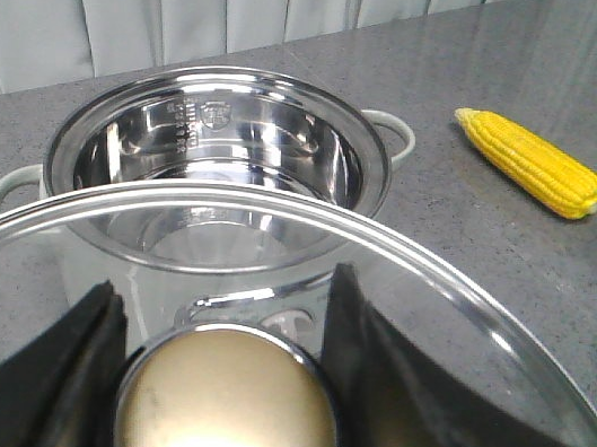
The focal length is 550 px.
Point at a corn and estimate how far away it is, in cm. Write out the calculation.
Pixel: (558, 181)
Edges: (513, 178), (540, 138)
Size in the image = √((540 − 513)² + (178 − 138)²) = 48 px
True size ≈ 4.7 cm
Depth = focal length × true size ÷ size in the image = 550 × 4.7 ÷ 48 = 53.9 cm
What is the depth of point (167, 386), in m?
0.097
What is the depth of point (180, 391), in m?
0.096
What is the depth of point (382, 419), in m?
0.089
